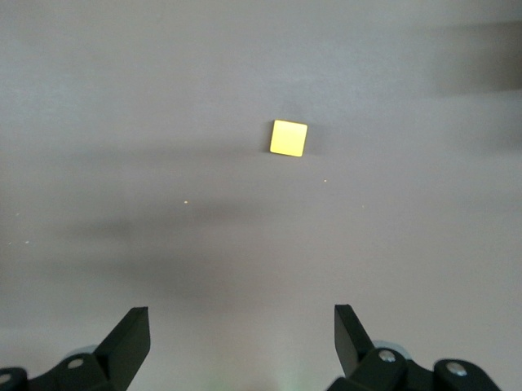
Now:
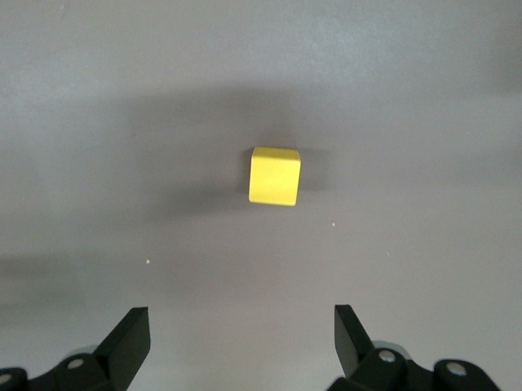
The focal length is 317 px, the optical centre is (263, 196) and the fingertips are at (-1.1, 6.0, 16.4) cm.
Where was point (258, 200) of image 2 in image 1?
[275, 151]
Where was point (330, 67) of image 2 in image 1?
[330, 70]
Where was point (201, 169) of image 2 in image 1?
[235, 132]
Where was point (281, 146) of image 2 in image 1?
[294, 121]
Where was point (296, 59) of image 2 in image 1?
[306, 63]
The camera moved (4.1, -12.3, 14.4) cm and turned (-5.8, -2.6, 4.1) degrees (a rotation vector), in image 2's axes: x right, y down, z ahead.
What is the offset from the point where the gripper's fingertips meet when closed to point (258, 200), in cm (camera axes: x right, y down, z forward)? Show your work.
Match in image 1: (275, 151)
Lens distortion: small
Corrected for the turn = (275, 151) rotated by (5.8, 2.6, -4.1) degrees = (285, 116)
Shift in y = 116 - 200 = -84 px
Pixels from centre = 116 - 196 = -80 px
Depth = (focal length × move down - pixels from centre × move ahead) / shift = (317 × (-12.3) - (-80) × 14.4) / (-84) = (-3899.1 - (-1152)) / (-84) = -2747.1 / (-84) = 32.7 cm
Right of the camera = (x - centre x) × depth / focal length = (258 - 263) × 32.7 / 317 = -0.5 cm
Down from the camera = (y - centre y) × depth / focal length = (200 - 196) × 32.7 / 317 = 0.4 cm
From the fingertips = (right, down, depth) - fingertips = (-0.5, 0.4, 32.7) - (-1.1, 6.0, 16.4) = (0.6, -5.6, 16.3) cm
Would closing now pinch that exact spot? no
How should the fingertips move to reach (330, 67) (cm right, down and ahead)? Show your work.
Match in image 1: (330, 70)
Lens distortion: small
Corrected for the turn = (330, 70) rotated by (5.8, 2.6, -4.1) degrees = (338, 24)
Shift in y = 24 - 67 = -43 px
Pixels from centre = 24 - 196 = -172 px
Depth = (focal length × move down - pixels from centre × move ahead) / shift = (317 × (-12.3) - (-172) × 14.4) / (-43) = (-3899.1 - (-2476.8)) / (-43) = -1422.3 / (-43) = 33.1 cm
Right of the camera ≈ 7.1 cm
Down from the camera ≈ -13.6 cm
From the fingertips = (right, down, depth) - fingertips = (7.1, -13.6, 33.1) - (-1.1, 6.0, 16.4) = (8.2, -19.6, 16.7) cm
Would closing now pinch that exact spot? no
